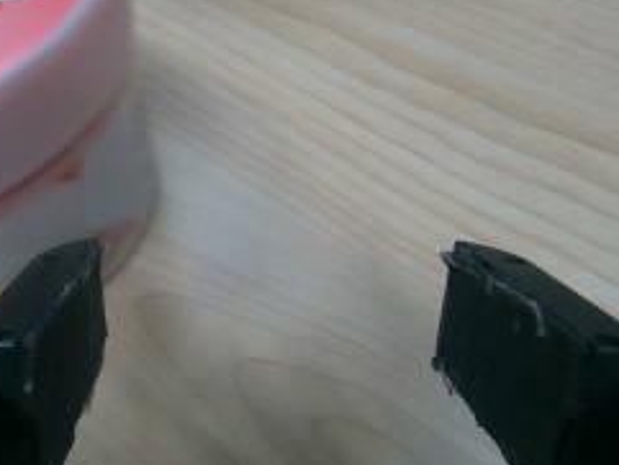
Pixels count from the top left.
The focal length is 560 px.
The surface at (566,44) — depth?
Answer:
20.0 cm
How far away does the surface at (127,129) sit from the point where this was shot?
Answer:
11.4 cm
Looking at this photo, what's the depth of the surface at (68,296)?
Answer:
7.5 cm
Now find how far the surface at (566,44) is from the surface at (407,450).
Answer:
14.6 cm
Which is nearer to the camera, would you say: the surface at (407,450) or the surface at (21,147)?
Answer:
The surface at (21,147)
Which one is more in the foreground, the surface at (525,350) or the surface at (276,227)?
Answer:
The surface at (525,350)
